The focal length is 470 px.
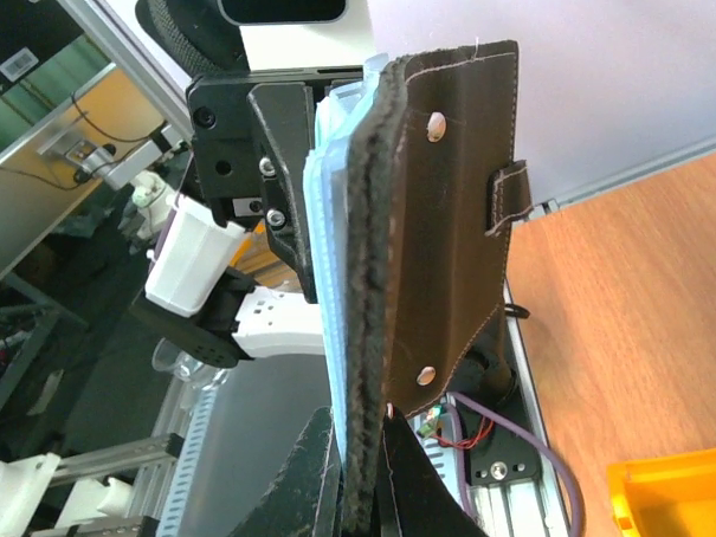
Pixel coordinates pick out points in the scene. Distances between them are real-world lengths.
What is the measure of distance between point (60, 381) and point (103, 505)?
2.842 metres

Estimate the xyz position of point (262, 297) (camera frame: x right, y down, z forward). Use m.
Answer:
(-0.099, 0.030, 0.480)

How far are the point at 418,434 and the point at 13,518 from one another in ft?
2.157

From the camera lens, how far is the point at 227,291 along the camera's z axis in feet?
1.597

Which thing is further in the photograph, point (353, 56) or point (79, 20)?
point (79, 20)

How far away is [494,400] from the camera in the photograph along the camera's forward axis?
458 millimetres

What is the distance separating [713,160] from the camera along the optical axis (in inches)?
21.10

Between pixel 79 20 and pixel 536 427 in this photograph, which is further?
pixel 79 20

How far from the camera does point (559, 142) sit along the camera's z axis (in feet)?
2.057

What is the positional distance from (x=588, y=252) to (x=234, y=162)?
0.485 meters

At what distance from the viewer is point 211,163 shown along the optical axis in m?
0.177

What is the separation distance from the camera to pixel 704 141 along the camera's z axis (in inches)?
23.44

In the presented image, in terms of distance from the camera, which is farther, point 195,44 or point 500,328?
point 500,328

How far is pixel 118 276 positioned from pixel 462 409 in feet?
12.353

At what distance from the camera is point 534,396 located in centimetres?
46.7

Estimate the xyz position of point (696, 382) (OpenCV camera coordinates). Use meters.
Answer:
(0.293, 0.099, 0.401)

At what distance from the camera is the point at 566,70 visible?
1.834ft
